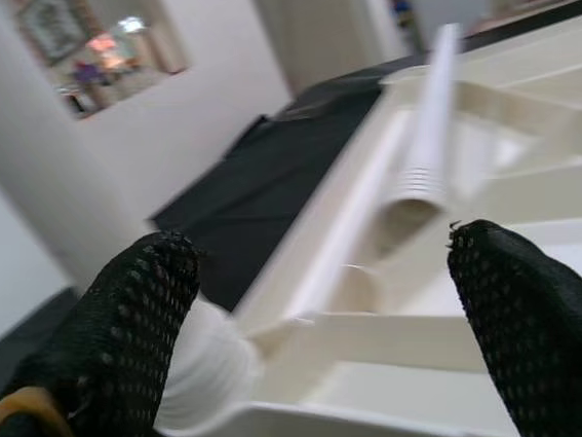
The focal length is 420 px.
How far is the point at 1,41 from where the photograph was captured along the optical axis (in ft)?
0.462

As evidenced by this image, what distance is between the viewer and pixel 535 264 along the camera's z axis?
73mm

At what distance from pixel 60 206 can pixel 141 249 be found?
93mm

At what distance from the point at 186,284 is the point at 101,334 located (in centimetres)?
3.0

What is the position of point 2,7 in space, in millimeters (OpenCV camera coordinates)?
(-102, -75, 147)

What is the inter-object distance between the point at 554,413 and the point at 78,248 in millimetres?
159

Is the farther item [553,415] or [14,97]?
[14,97]

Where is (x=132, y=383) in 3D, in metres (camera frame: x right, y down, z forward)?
(-0.026, 0.027, 0.067)

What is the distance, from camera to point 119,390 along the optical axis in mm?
63

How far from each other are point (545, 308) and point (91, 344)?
70 millimetres

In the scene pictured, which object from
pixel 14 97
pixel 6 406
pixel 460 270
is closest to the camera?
pixel 6 406

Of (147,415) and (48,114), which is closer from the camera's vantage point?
(147,415)

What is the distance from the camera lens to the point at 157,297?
7.8 cm

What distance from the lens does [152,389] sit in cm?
7.3

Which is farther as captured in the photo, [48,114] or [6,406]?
[48,114]

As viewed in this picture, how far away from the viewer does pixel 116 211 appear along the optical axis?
6.53 inches

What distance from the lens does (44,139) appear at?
15.0 cm

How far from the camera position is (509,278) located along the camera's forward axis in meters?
0.076

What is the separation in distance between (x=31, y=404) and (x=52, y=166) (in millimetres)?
121

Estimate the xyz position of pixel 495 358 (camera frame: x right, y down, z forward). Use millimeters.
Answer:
(39, 27, 80)

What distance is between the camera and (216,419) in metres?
0.169

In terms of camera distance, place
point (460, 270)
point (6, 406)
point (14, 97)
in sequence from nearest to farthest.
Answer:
point (6, 406)
point (460, 270)
point (14, 97)

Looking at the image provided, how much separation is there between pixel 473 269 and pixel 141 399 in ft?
0.229
